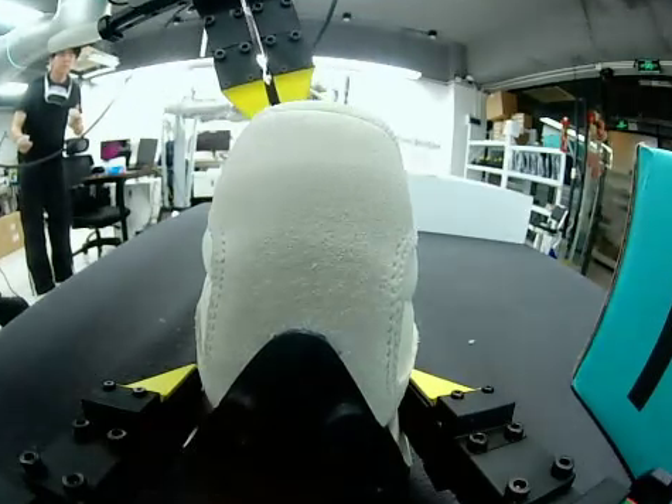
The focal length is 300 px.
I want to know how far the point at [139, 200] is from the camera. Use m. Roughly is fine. 2.2 m
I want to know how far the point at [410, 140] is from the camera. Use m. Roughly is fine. 4.2 m
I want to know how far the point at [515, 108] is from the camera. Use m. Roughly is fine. 3.7 m
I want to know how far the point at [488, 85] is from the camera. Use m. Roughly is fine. 4.1 m
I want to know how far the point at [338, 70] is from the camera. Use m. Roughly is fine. 4.2 m
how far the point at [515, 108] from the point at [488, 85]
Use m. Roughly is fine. 0.7 m
